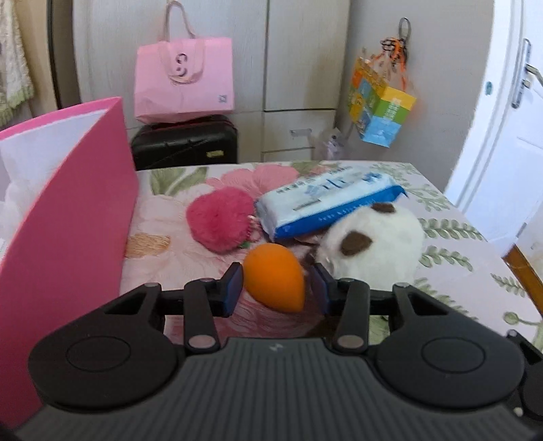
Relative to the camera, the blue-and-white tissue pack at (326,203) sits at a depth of 19.2 centimeters.
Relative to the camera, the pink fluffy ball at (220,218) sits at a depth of 19.4 centimeters.
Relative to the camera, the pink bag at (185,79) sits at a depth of 66.8 centimeters.
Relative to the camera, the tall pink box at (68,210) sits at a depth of 10.3 centimeters.
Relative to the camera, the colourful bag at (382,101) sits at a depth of 61.3 centimeters.
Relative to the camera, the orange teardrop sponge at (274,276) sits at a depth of 15.3 centimeters.
